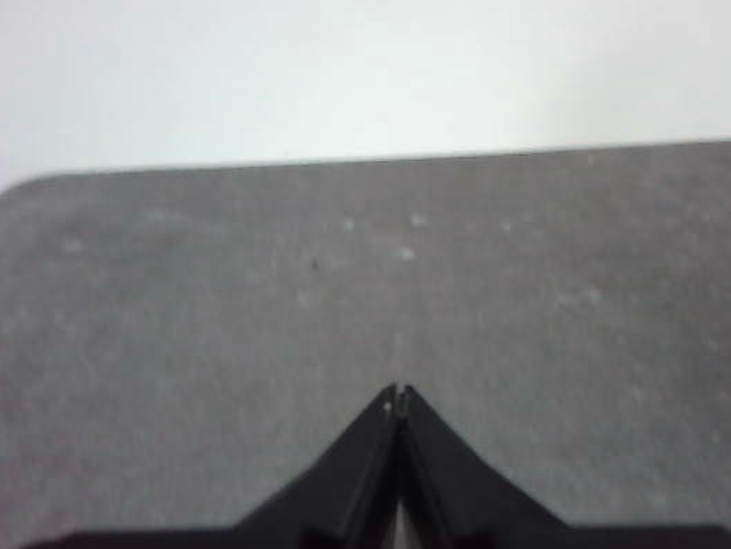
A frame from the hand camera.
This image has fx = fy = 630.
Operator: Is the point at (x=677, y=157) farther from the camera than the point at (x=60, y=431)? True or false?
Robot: true
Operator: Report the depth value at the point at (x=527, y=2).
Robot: approx. 69.1 centimeters
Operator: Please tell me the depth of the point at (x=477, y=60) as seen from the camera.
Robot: approx. 71.6 centimeters
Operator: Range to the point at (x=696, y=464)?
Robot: approx. 29.9 centimeters
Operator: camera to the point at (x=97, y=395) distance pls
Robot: approx. 37.4 centimeters
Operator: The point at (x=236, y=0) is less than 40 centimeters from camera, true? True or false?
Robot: false
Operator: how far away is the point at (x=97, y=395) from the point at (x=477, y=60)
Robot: approx. 54.3 centimeters
